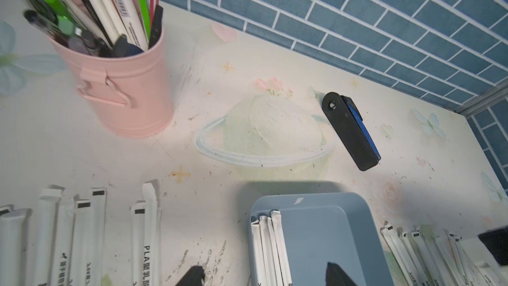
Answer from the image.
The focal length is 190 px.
left/right shift for the pink cup @ 124,87 (inches): 5.3 left
jaw tips to the pink cup @ 124,87 forward along the gripper's pointing direction (inches): 5.2
required vertical fingertip shift to the pink cup @ 124,87, wrist frame (inches): 2.5 up
